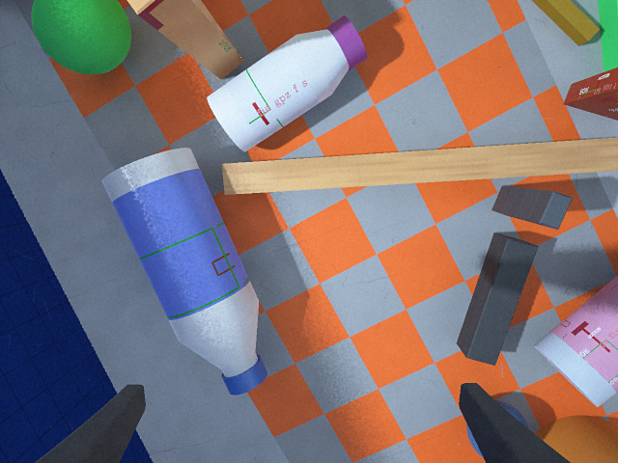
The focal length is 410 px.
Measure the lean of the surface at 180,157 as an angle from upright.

25 deg

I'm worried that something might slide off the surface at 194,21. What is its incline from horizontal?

90 deg

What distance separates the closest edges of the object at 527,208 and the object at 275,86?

13 cm

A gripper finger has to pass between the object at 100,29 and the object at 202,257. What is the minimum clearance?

7 cm

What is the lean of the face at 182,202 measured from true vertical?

48 deg

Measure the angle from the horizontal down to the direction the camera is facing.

81 deg

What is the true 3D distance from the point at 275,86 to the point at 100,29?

11 cm

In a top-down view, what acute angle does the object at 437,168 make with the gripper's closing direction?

4 deg

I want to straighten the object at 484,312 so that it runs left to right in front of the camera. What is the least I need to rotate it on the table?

75 deg

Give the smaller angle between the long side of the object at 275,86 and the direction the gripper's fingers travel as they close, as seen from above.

33 deg

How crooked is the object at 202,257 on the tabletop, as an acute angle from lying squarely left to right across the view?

67 deg

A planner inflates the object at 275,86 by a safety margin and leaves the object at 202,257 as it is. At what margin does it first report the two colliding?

3 cm

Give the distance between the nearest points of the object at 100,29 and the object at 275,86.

6 cm

